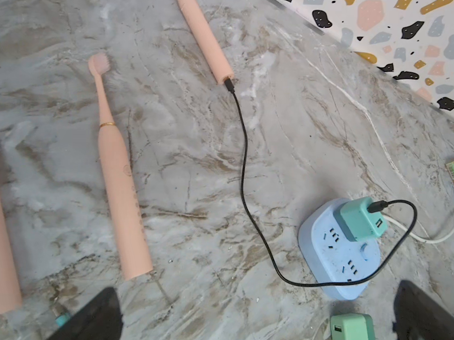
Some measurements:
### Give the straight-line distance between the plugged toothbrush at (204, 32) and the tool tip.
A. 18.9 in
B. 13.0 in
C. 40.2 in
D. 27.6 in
B

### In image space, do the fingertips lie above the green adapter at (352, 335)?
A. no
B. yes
B

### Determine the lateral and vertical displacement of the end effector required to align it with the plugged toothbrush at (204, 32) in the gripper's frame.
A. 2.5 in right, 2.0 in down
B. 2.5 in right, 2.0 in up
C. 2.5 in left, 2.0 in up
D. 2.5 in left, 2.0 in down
C

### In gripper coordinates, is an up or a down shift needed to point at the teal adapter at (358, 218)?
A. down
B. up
A

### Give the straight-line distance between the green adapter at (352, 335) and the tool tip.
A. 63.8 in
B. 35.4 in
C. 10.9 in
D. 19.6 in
C

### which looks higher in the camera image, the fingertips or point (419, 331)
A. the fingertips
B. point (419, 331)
A

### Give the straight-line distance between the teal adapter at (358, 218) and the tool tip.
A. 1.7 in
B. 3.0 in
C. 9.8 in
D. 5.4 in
C

